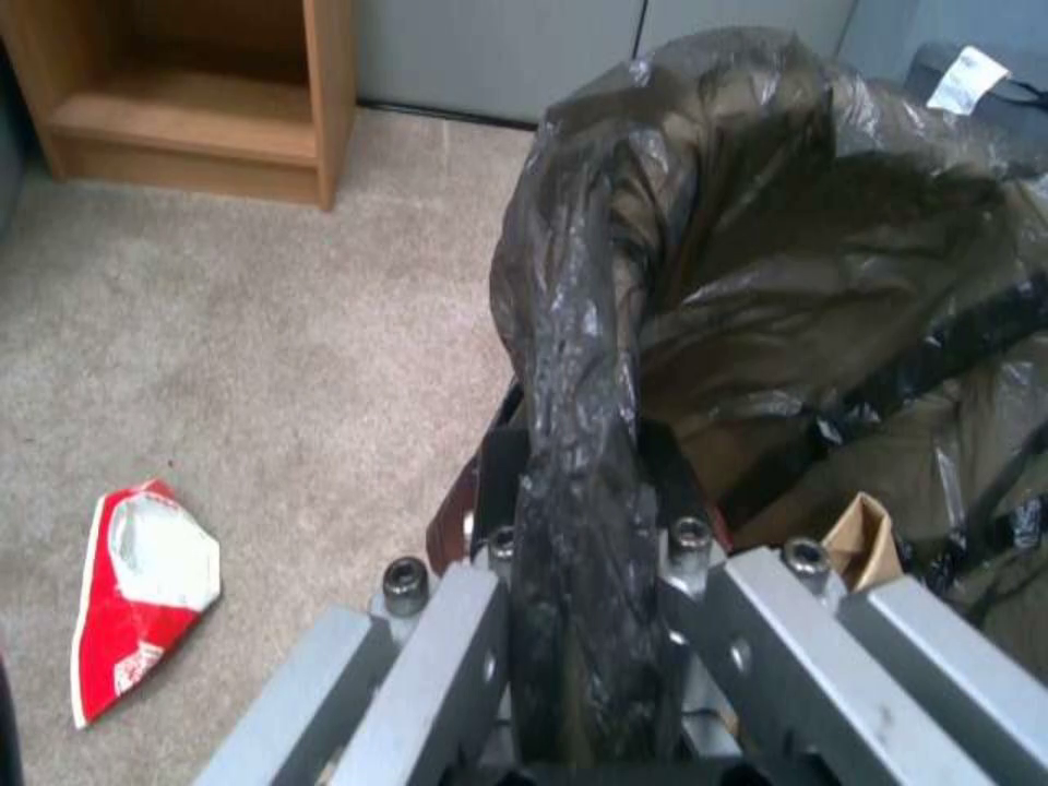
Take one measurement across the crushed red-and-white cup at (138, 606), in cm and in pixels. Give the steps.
Physical size ≈ 11.1 cm
Opposite edges: (80, 598), (200, 616)
Size in pixels = sqrt((200 - 80)^2 + (616 - 598)^2) = 121 px
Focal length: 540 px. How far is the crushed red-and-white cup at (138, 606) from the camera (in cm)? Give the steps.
Depth = focal length * physical size / size in pixels = 540 * 11.1 / 121 = 49.5 cm
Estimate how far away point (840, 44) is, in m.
1.113
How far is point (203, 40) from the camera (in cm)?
103.4
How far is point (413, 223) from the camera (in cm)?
94.1
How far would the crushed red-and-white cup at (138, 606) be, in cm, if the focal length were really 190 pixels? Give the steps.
Depth = focal length * physical size / size in pixels = 190 * 11.1 / 121 = 17.4 cm
